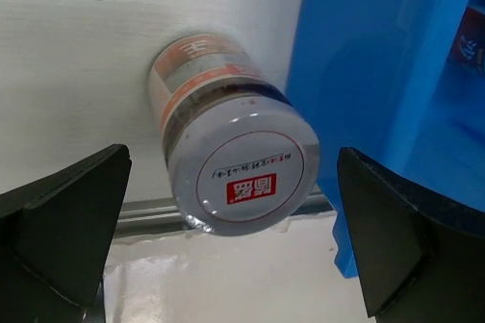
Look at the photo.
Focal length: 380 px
Would you say the blue bin @ column 374, row 85 is left or right of the gripper? Answer: right
What depth would a depth sensor at the camera report for the blue bin @ column 374, row 85? [millimeters] A rough figure will do. Answer: ~149 millimeters
